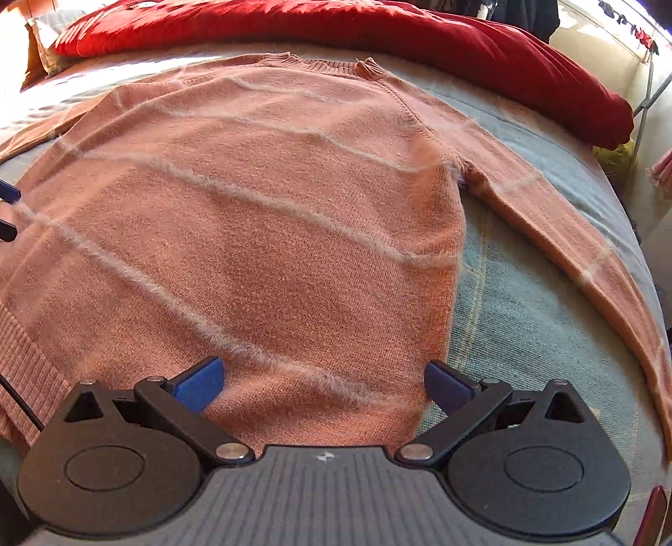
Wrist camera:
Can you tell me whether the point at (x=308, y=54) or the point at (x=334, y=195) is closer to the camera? the point at (x=334, y=195)
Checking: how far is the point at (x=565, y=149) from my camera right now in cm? roughly 36.9 centimetres
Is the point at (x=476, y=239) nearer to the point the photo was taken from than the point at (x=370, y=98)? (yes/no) yes
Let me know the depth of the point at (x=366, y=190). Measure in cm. roughly 21.7 centimetres
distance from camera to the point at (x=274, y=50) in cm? roughly 45.9 centimetres
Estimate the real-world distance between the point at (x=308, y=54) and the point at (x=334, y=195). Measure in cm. roughly 43.0 centimetres
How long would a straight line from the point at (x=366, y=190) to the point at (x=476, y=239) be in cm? roughly 9.1 centimetres
